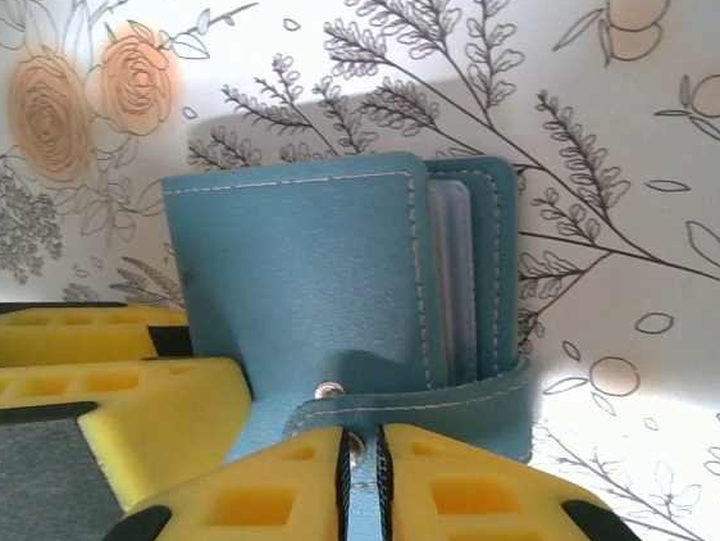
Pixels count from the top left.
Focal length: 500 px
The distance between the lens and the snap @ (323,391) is 11.2 cm.
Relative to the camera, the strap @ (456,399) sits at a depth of 9.7 cm.
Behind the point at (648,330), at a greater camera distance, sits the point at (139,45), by 3.4 cm.
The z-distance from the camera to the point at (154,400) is 9.9 cm.
